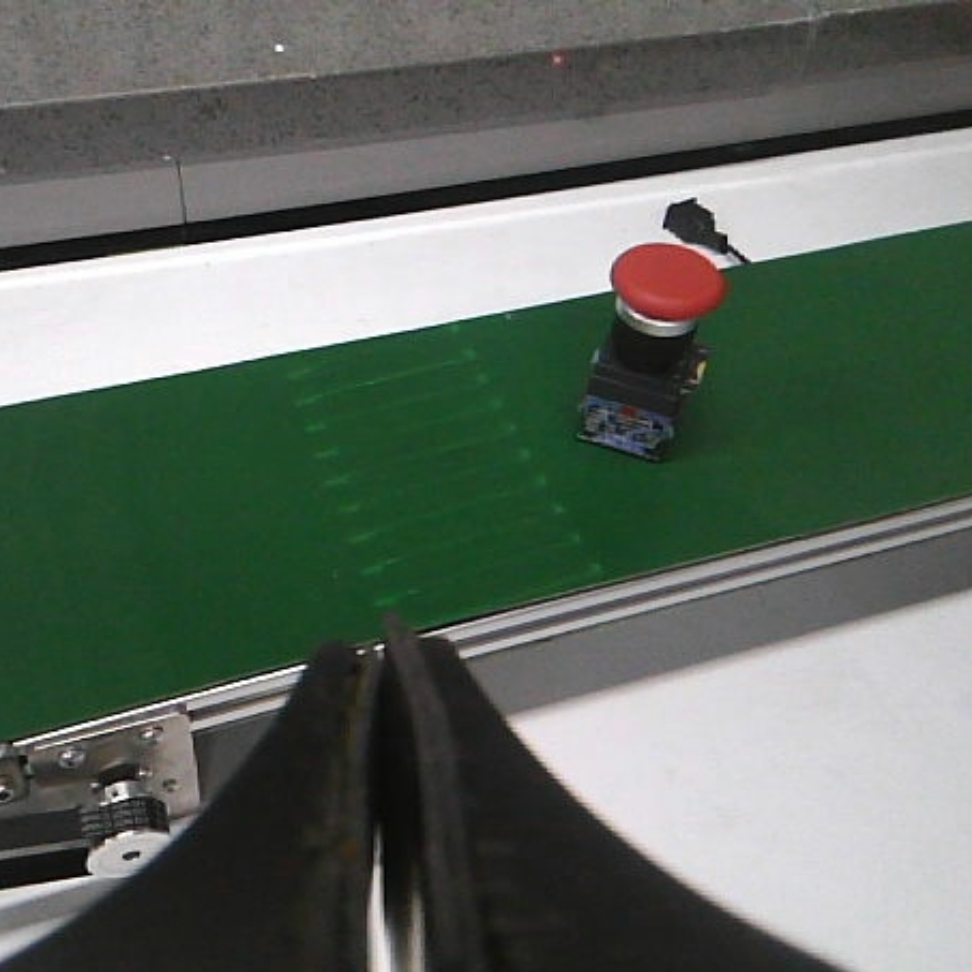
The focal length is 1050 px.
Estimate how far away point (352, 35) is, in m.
0.57
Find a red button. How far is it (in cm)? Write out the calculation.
Pixel: (666, 280)
Edge pixels: (612, 282), (724, 282)
Apparent size = 724 - 612 = 112 px
Real size ~ 3.6 cm
Depth = focal length * real size / apparent size = 1050 * 3.6 / 112 = 33.8 cm
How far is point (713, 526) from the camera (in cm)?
38.1
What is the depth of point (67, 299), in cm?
56.7
